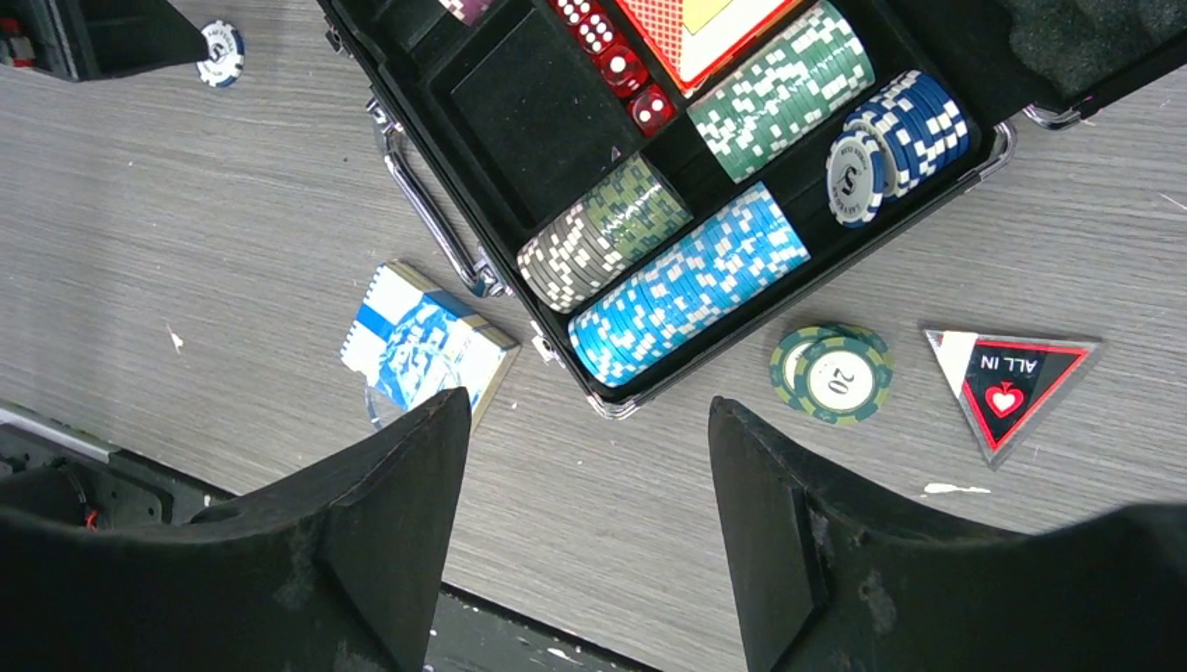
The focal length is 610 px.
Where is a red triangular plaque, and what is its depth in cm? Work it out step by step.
Pixel: (1011, 374)
Edges: (1003, 462), (1012, 336)
Span in the image = √((1012 - 1003)² + (462 - 336)²) = 126 px
Physical span ≈ 5.7 cm
Depth = focal length × physical span / span in the image = 610 × 5.7 / 126 = 27.6 cm
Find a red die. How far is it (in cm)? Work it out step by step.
Pixel: (624, 70)
Edges: (606, 49), (637, 89)
Span in the image = √((637 - 606)² + (89 - 49)²) = 51 px
Physical span ≈ 2.3 cm
Depth = focal length × physical span / span in the image = 610 × 2.3 / 51 = 27.5 cm
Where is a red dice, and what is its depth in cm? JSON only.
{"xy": [595, 28], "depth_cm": 27.7}
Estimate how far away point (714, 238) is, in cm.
25.6
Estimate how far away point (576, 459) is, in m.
0.343
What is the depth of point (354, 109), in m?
0.357
